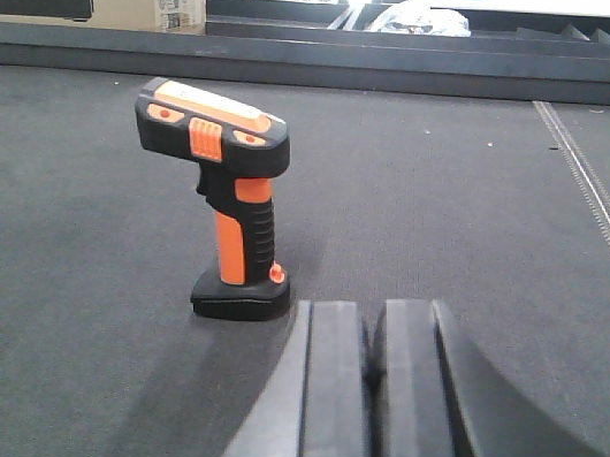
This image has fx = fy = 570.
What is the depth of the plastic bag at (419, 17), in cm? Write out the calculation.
Real size ≈ 26.7 cm
Opposite edges: (378, 15), (467, 20)
Size in the image = √((467 − 378)² + (20 − 15)²) = 89 px
Depth = focal length × real size ÷ size in the image = 570 × 26.7 ÷ 89 = 171.0 cm
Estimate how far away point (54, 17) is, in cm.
102.0
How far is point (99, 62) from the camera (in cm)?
103.2
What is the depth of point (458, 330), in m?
0.103
